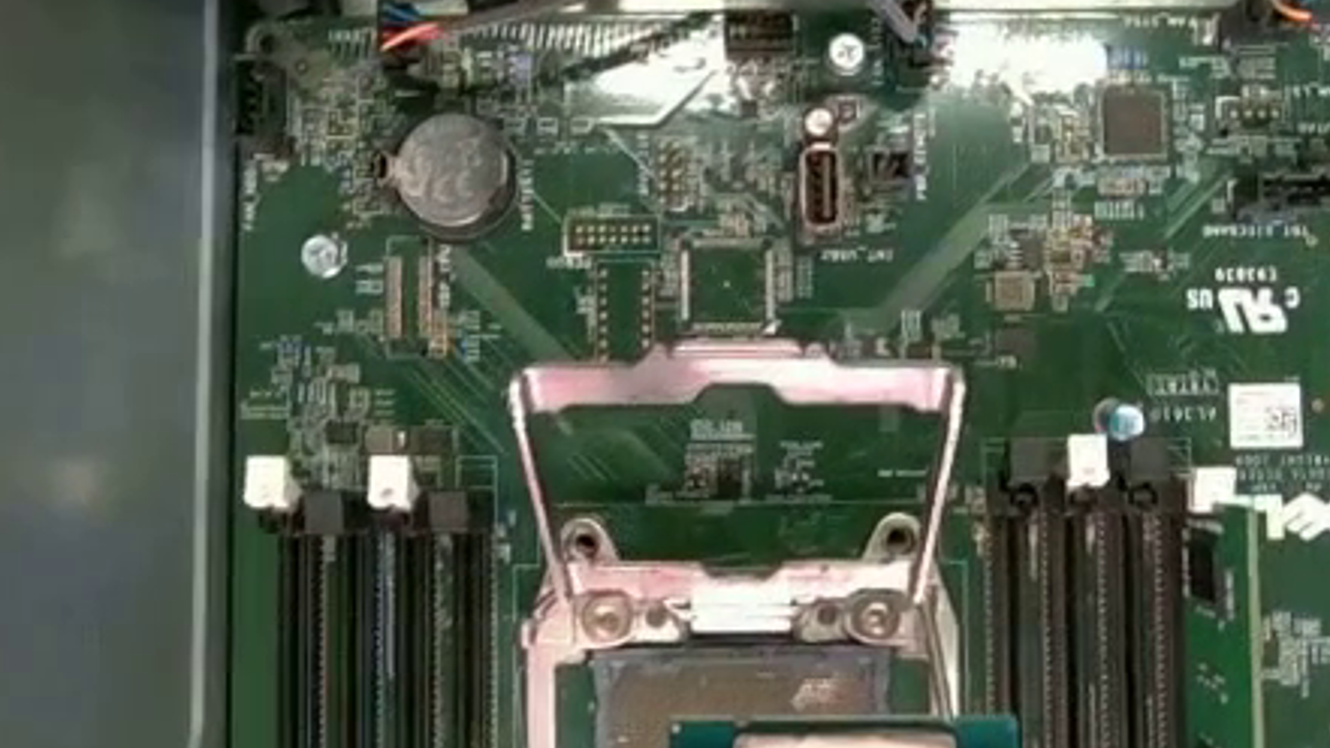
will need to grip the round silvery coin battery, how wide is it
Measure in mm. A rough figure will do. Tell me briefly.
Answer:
Measured across, the round silvery coin battery comes to 22 millimetres.
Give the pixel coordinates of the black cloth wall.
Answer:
There isn't a black cloth wall in this view.
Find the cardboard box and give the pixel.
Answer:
The camera can't see the cardboard box from here.
